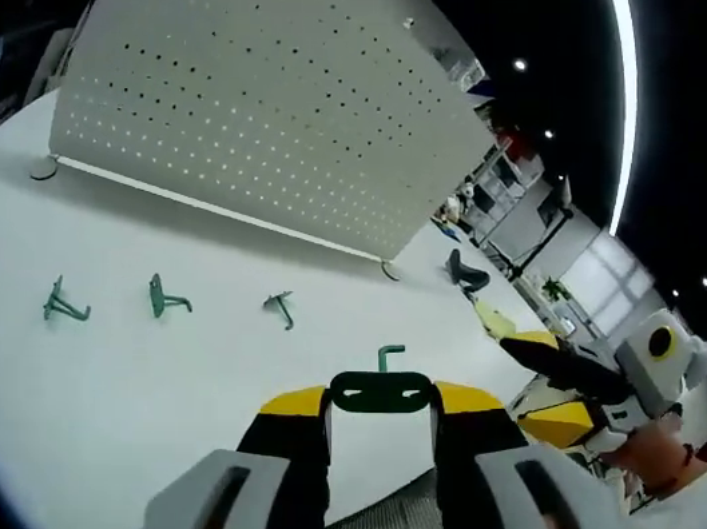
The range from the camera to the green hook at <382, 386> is 4.2 in.
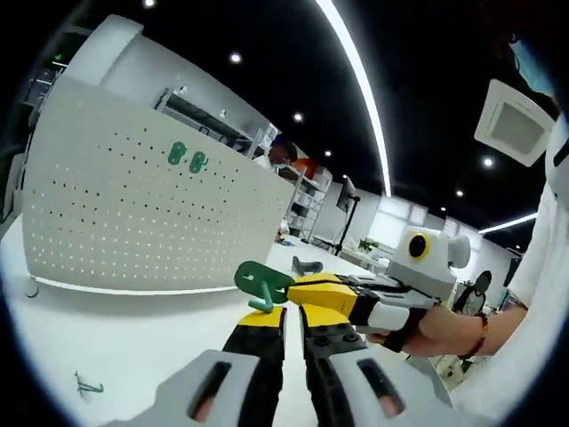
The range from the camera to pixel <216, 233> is 17.0 in.
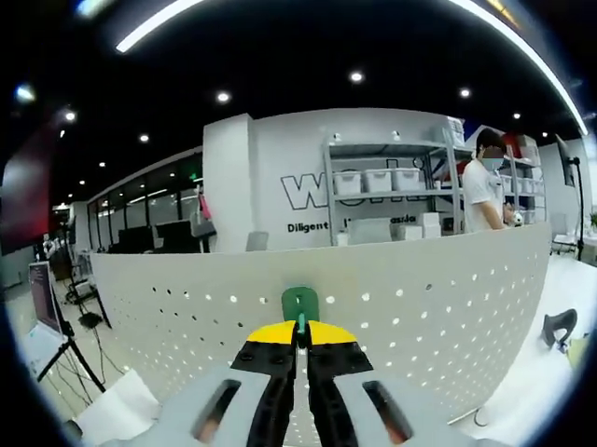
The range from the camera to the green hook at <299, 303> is 5.1 in.
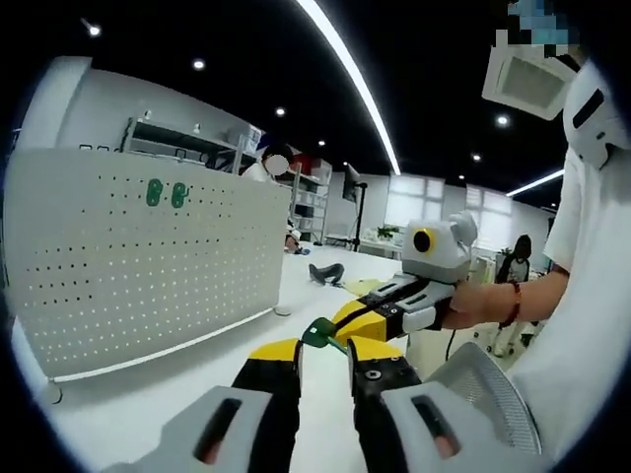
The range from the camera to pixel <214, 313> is 16.3 in.
